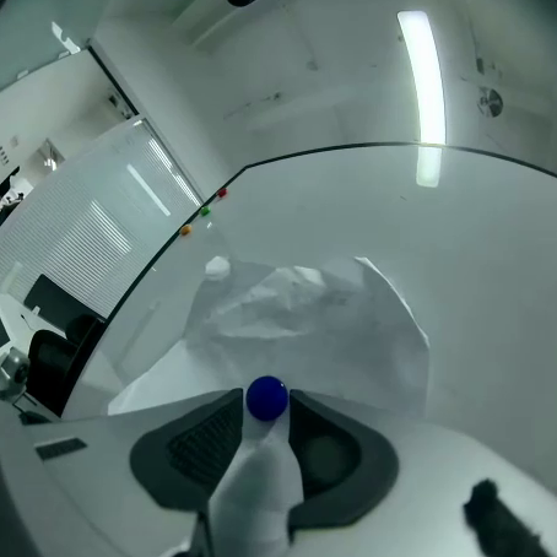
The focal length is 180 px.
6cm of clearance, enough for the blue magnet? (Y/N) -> Y
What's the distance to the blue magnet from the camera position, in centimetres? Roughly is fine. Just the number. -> 11
